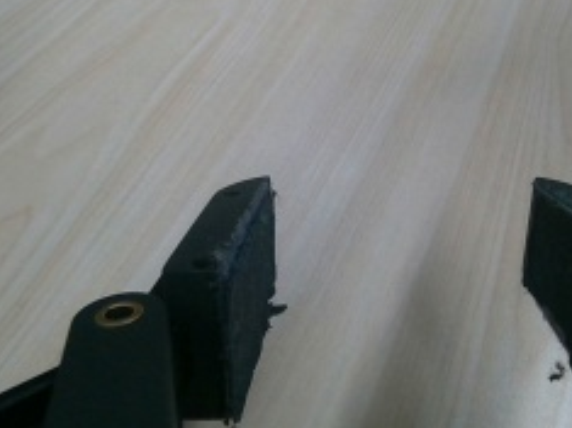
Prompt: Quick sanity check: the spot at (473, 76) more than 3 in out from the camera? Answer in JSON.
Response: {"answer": true}

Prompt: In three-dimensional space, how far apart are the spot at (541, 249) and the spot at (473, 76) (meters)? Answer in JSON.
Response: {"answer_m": 0.132}

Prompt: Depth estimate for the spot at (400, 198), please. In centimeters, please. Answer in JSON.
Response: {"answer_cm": 18.0}

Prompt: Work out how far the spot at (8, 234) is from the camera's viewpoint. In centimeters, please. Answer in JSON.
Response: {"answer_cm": 19.0}

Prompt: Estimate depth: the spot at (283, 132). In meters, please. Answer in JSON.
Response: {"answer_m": 0.201}

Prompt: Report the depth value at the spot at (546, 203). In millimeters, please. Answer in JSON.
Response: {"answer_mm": 90}

